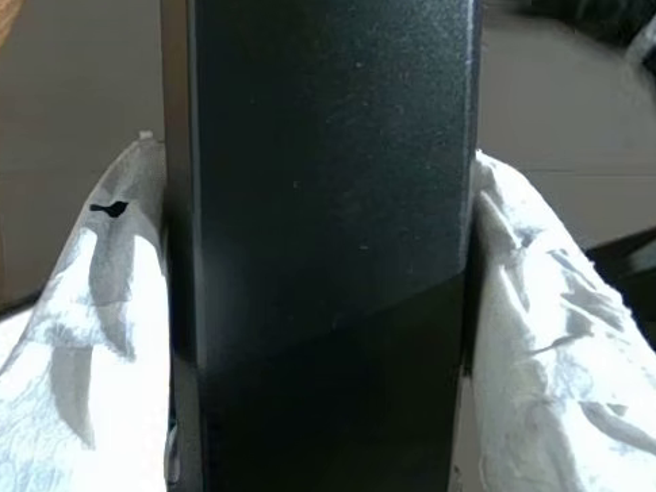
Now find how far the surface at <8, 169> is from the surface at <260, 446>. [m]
It's about 1.272 m.

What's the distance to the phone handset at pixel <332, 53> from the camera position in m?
Looks like 0.113 m.

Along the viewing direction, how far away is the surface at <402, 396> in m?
Estimated at 0.128 m.

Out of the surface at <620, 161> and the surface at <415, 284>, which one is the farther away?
That would be the surface at <620, 161>.

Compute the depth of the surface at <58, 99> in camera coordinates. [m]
The depth is 1.244 m.

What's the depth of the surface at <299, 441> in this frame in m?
About 0.126 m from the camera.

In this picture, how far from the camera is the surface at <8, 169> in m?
1.297 m, roughly.

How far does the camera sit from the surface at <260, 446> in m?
Roughly 0.125 m from the viewpoint.

